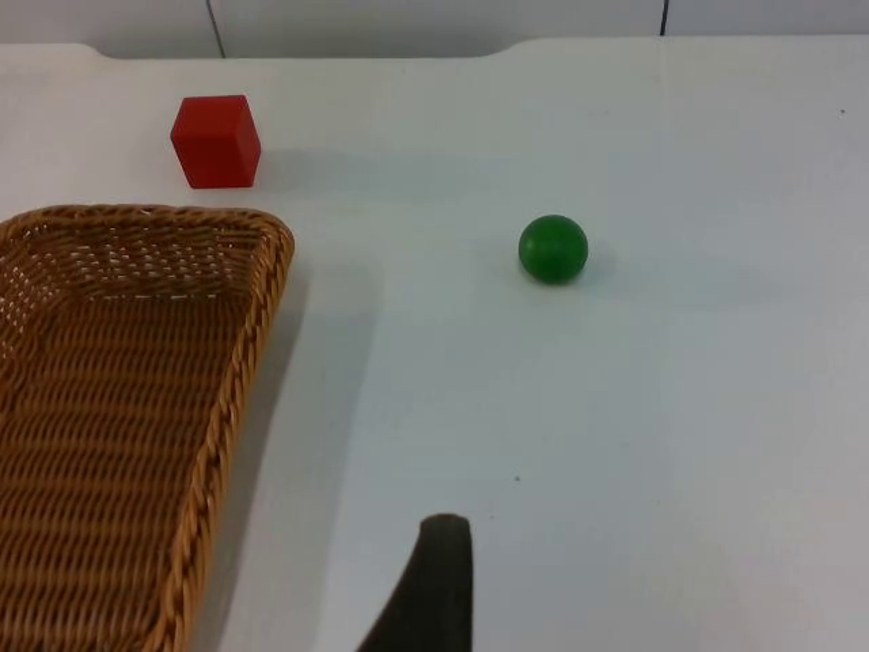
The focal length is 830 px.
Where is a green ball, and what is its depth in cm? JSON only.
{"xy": [551, 247], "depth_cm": 51.4}
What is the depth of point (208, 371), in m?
0.494
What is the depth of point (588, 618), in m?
0.396
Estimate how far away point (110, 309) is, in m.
0.535
